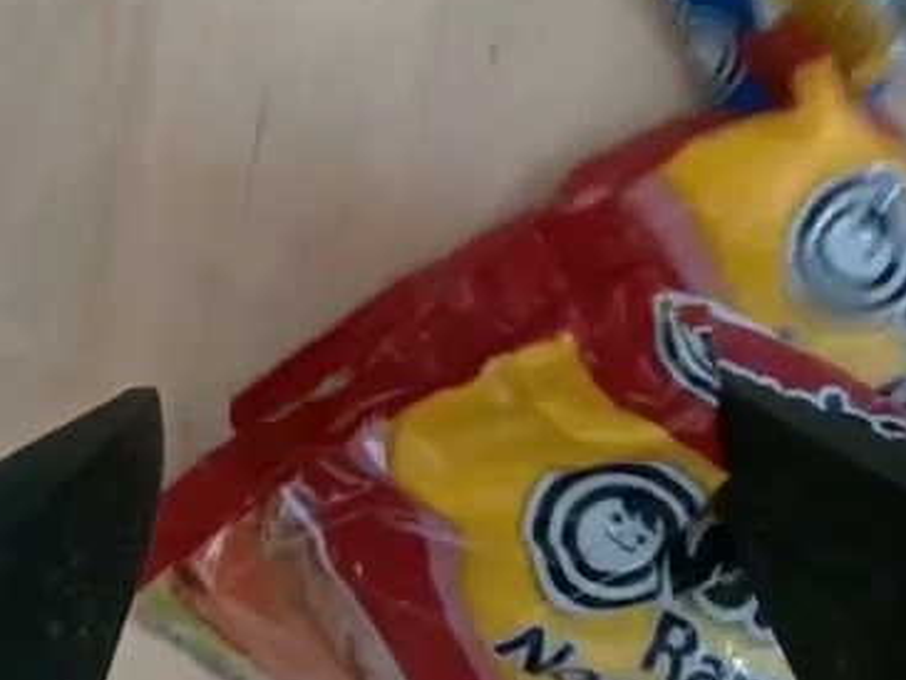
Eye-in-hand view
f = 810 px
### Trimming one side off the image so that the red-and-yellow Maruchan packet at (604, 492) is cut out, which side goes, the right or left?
right

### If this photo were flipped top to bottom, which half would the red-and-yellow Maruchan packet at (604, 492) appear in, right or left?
right

